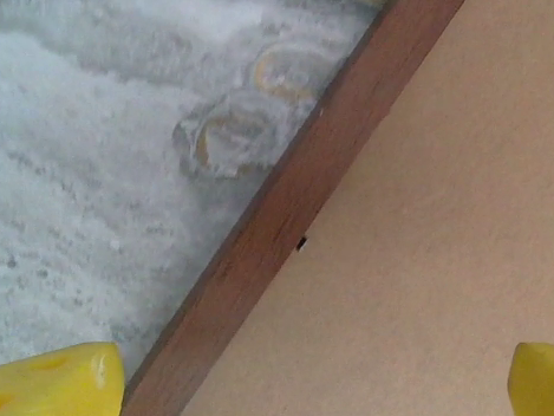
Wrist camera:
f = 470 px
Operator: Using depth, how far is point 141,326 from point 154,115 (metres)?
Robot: around 0.061 metres
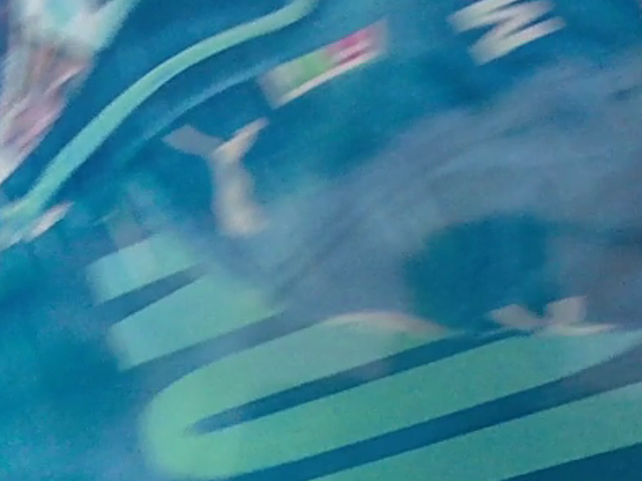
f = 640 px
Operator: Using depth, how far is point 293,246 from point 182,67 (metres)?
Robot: around 0.044 metres
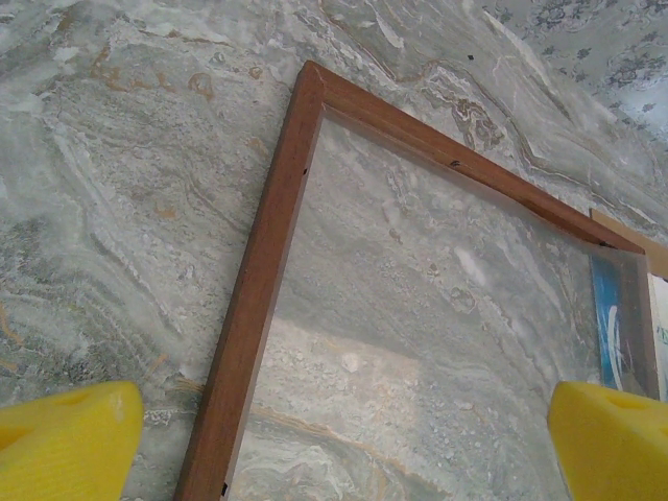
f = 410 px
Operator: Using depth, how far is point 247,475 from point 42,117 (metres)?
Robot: around 0.182 metres
